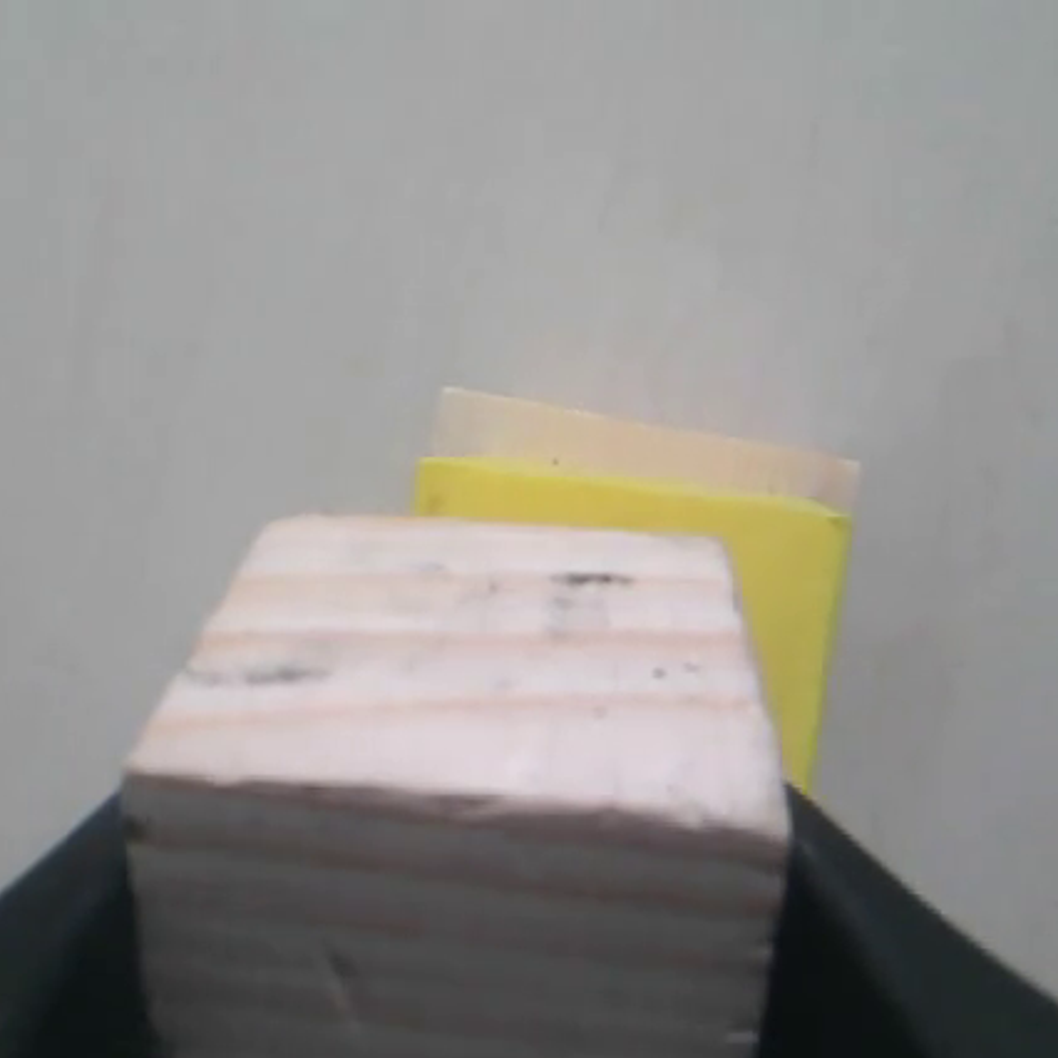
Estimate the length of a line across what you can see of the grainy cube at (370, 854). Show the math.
True span ≈ 4.5 cm
Opposite edges: (127, 854), (783, 854)
Span in pixels = 783 - 127 = 656 px
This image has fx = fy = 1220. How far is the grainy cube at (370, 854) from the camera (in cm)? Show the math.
Depth = focal length · true span / span in pixels = 1220 · 4.5 / 656 = 8.4 cm
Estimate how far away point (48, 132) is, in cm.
32.5
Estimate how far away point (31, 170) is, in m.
0.327
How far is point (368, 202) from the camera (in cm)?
31.0
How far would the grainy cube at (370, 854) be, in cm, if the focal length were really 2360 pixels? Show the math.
Depth = focal length · true span / span in pixels = 2360 · 4.5 / 656 = 16.2 cm
